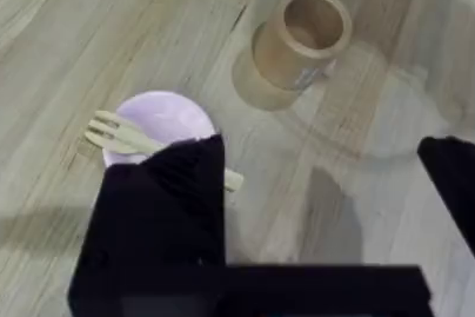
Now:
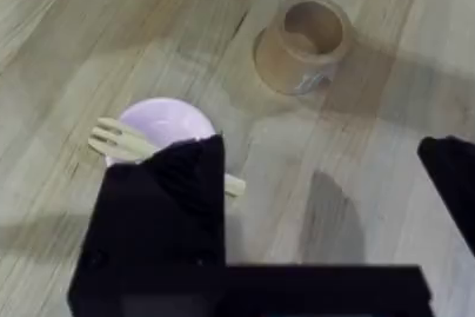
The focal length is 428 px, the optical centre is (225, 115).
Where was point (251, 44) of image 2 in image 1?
[250, 37]
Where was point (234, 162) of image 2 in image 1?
[232, 157]
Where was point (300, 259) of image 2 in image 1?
[297, 255]
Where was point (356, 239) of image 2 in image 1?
[354, 235]
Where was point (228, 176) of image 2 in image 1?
[227, 172]
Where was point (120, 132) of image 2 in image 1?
[117, 125]
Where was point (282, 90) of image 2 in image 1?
[281, 84]
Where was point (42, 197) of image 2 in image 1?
[38, 189]
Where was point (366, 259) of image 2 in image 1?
[364, 256]
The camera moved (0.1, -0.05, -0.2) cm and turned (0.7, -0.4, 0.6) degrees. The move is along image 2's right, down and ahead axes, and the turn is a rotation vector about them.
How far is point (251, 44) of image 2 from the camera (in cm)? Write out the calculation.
Match in image 1: (250, 37)
Lens distortion: small
Corrected for the turn = (250, 37) rotated by (-0.7, 0.4, -0.6) degrees = (252, 42)
Parallax in y = 42 - 44 = -2 px, too small to triangulate
Depth by eye ≈ 35.8 cm
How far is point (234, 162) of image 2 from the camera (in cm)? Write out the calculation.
Match in image 1: (232, 157)
Lens distortion: small
Corrected for the turn = (232, 157) rotated by (-0.7, 0.4, -0.6) degrees = (235, 162)
Parallax in x = 235 - 234 = 1 px, too small to triangulate
Depth by eye ≈ 32.1 cm
